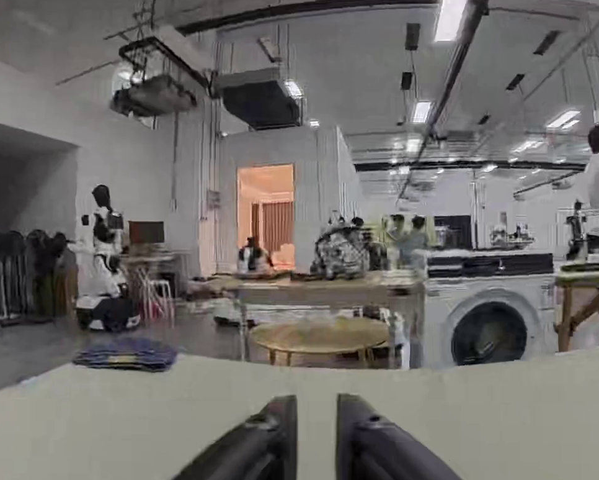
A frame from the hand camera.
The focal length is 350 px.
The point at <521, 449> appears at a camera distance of 0.44 metres.
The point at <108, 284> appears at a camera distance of 3.34 metres.
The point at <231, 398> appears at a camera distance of 0.72 metres.
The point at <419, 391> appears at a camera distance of 0.73 metres.
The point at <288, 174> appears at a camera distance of 6.60 metres.
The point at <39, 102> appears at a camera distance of 3.57 metres.
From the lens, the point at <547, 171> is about 7.23 metres away.
